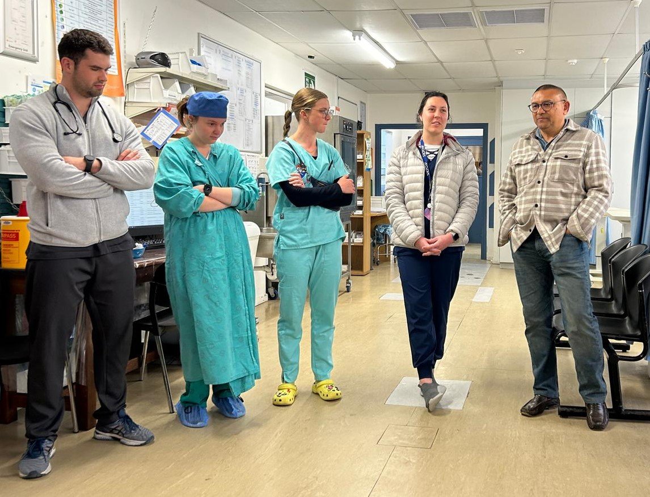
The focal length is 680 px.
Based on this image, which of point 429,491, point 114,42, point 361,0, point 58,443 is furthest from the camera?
point 361,0

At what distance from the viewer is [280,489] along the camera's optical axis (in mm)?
2361

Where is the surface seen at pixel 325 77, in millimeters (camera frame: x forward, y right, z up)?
(8812, 4, 2220)

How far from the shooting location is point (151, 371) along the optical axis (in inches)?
158

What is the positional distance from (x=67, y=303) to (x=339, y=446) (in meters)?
1.21

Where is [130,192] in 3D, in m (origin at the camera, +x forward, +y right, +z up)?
(4.16, -1.19, 0.34)

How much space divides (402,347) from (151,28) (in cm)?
281

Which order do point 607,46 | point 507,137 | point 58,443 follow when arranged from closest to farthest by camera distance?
point 58,443
point 607,46
point 507,137

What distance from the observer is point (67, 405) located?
10.5ft

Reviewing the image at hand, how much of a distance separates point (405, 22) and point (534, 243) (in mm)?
3784

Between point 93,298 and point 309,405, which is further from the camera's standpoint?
point 309,405

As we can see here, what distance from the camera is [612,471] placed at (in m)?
2.49

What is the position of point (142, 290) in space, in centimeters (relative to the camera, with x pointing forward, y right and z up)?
(409, -110, -25)

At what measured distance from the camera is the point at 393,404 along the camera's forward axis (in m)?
3.33

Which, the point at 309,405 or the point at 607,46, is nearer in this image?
the point at 309,405

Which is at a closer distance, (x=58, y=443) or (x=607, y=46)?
(x=58, y=443)

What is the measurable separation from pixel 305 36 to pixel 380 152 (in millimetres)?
4572

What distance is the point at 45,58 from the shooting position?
3705mm

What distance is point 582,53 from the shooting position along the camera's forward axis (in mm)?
7492

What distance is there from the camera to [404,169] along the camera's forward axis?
10.8 ft

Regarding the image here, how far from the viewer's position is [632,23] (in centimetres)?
607

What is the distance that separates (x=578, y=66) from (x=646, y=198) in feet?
16.8

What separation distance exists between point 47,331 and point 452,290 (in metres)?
1.82
